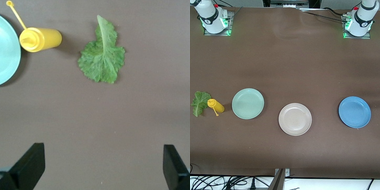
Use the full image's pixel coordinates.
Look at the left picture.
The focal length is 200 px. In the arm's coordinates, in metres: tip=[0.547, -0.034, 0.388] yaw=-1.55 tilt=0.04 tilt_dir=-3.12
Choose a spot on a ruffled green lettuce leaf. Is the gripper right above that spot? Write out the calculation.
Ruffled green lettuce leaf: pixel (102, 53)
Spot straight below the gripper: (113, 75)
Gap right in the picture ≈ -0.028 m
Gap up in the picture ≈ 0.059 m
Picture right, in the arm's axes = (cos(yaw), sin(yaw)) = (cos(-1.55), sin(-1.55)) = (0.021, -1.000)
Picture up, in the arm's axes = (-sin(yaw), cos(yaw)) = (1.000, 0.021)
Move = gap right × picture right + gap up × picture up = -0.028 × (0.021, -1.000) + 0.059 × (1.000, 0.021) = (0.058, 0.029) m
Goal = tip + move = (0.547, -0.034) + (0.058, 0.029) = (0.605, -0.005) m
Distance to move = √(0.058² + 0.029²) = 0.065 m
Lined up (within 0.02 m)? 0.065 ≥ 0.02, so no
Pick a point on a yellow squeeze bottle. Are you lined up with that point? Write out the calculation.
Yellow squeeze bottle: pixel (41, 39)
Spot straight below the gripper: (113, 75)
Gap right in the picture ≈ -0.138 m
Gap up in the picture ≈ 0.093 m
Picture right, in the arm's axes = (cos(yaw), sin(yaw)) = (cos(-1.55), sin(-1.55)) = (0.021, -1.000)
Picture up, in the arm's axes = (-sin(yaw), cos(yaw)) = (1.000, 0.021)
Move = gap right × picture right + gap up × picture up = -0.138 × (0.021, -1.000) + 0.093 × (1.000, 0.021) = (0.090, 0.140) m
Goal = tip + move = (0.547, -0.034) + (0.090, 0.140) = (0.637, 0.106) m
Distance to move = √(0.090² + 0.140²) = 0.166 m
Lined up (within 0.02 m)? 0.166 ≥ 0.02, so no
